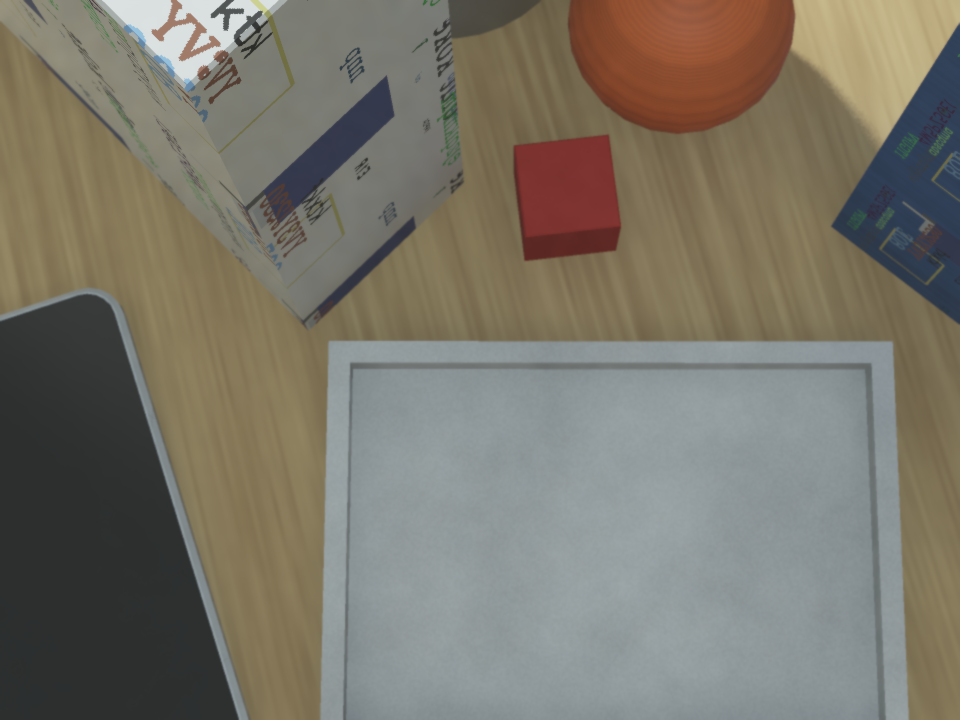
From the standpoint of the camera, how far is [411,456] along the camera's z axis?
48.5cm

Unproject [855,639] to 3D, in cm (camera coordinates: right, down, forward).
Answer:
(9.9, 7.3, 47.3)

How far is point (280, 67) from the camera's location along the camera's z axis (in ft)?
1.096

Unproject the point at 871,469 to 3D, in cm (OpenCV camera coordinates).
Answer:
(10.4, 2.9, 47.9)

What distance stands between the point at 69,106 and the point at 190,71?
0.212m

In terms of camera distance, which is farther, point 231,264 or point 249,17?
point 231,264

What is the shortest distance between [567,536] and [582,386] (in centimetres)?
4.1

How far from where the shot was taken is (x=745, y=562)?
18.81 inches

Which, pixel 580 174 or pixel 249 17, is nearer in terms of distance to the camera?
pixel 249 17

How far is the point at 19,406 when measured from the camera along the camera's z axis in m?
0.484

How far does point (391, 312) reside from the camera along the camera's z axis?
1.629 feet

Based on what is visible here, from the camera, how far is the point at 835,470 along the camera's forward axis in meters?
0.482

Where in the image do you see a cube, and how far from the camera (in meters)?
[566, 197], 0.476 meters

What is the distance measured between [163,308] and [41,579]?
81 mm

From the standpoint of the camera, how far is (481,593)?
1.566 ft

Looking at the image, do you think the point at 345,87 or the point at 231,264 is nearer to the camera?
the point at 345,87

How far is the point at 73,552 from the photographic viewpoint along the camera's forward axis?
0.476 meters

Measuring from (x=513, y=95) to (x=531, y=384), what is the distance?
8.4 centimetres
